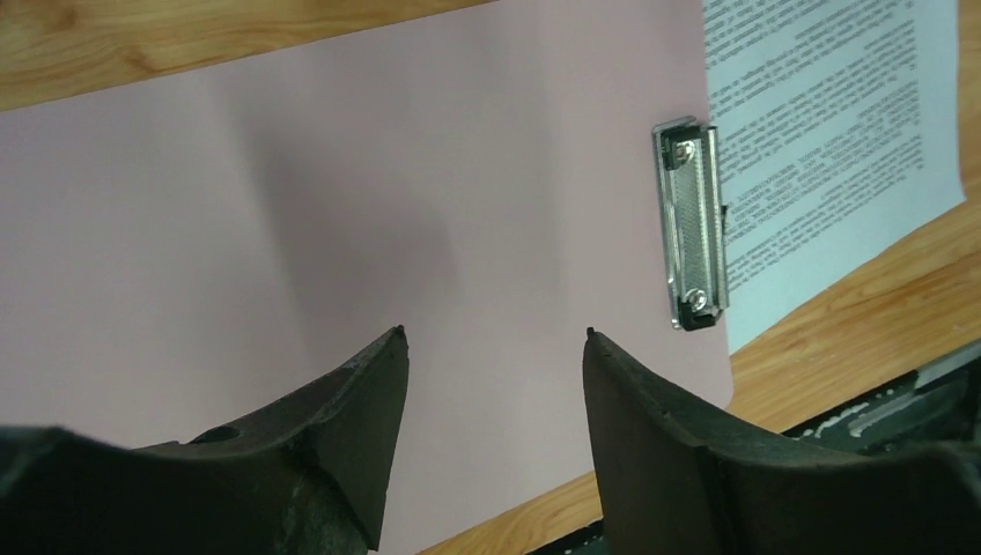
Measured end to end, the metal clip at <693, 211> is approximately ten centimetres.
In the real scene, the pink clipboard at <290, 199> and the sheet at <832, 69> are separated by twenty-five centimetres, point to point.
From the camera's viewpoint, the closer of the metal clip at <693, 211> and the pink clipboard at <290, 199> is the pink clipboard.
